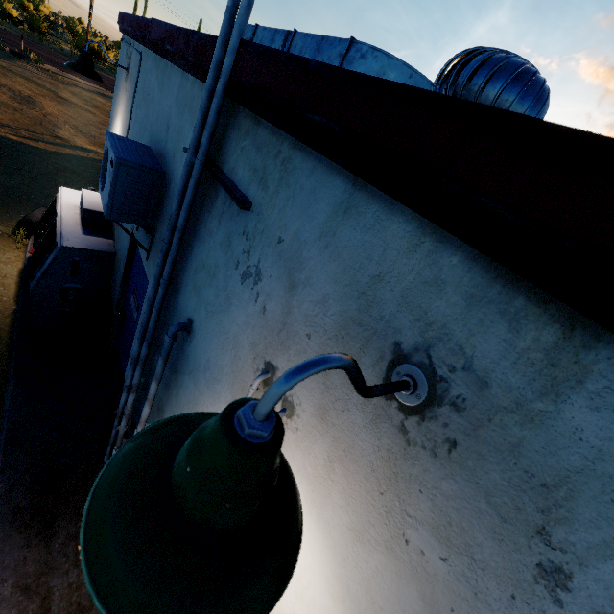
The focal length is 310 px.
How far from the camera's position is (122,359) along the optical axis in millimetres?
4098

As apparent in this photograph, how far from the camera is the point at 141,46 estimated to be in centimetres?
395

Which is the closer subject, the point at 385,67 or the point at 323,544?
the point at 323,544

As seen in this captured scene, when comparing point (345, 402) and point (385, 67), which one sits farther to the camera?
point (385, 67)

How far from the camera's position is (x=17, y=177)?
8141 mm

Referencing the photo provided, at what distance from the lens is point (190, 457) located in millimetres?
551

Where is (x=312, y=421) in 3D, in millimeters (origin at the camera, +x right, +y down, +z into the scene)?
(20, 437, 1170)

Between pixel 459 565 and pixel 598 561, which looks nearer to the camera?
pixel 598 561

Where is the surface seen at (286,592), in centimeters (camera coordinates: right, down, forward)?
(-8, 114, 123)

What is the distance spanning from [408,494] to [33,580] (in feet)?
12.0

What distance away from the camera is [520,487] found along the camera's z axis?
2.19 ft

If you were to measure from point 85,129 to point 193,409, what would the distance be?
1718 centimetres

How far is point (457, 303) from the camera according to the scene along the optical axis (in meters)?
0.79

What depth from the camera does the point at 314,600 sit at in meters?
1.11

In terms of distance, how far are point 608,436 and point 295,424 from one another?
3.06 feet

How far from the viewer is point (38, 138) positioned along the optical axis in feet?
35.3

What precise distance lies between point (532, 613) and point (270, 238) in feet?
4.66

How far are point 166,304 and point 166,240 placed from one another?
1.89ft

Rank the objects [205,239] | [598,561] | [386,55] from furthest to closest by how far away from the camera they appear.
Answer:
[386,55]
[205,239]
[598,561]

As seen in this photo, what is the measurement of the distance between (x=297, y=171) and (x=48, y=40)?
134 ft

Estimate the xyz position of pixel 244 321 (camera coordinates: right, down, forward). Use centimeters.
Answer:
(-33, 8, 160)

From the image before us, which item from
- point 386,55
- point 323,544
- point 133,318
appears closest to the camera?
point 323,544

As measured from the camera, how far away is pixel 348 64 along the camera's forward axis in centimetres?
254
